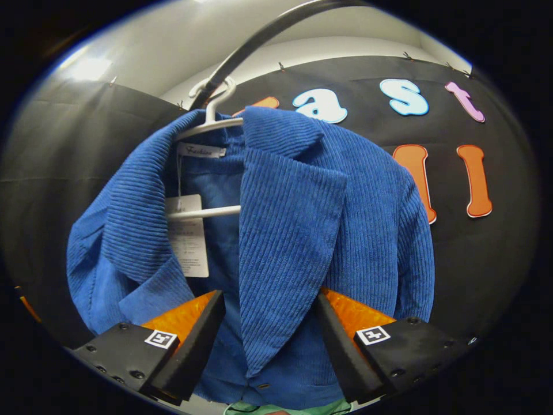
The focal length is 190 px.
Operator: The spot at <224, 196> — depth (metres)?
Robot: Roughly 0.175 metres.
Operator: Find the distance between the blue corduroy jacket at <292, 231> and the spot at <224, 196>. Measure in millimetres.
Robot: Approximately 84 millimetres.
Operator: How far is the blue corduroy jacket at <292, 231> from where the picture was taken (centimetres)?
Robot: The camera is 12.8 centimetres from the blue corduroy jacket at <292, 231>.
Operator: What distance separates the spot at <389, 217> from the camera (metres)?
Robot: 0.141 metres, roughly.
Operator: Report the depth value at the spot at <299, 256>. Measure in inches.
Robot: Depth: 5.0 inches.
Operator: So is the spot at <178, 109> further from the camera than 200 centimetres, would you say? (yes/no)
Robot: no
